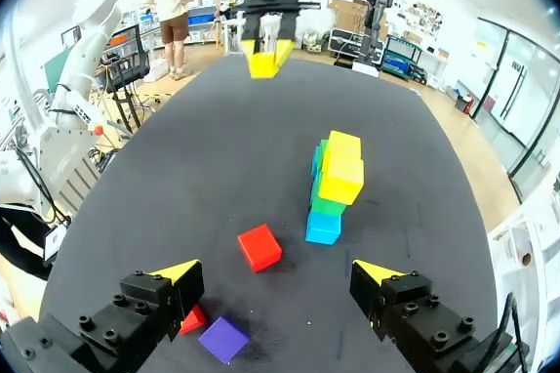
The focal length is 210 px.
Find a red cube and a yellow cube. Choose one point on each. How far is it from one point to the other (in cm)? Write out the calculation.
Red cube: pixel (261, 251), depth ≈ 17.4 cm
Yellow cube: pixel (343, 176), depth ≈ 15.5 cm
Difference in the image plane ≈ 9.1 cm
Depth difference = 17.4 − 15.5 = 1.9 cm
Total distance = √(difference in the image plane² + depth difference²) = √(9.1² + 1.9²) = 9.3 cm
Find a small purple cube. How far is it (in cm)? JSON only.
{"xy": [222, 339], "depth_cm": 12.3}
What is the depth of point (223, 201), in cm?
23.6
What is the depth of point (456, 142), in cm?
185.5
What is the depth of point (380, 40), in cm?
251.1
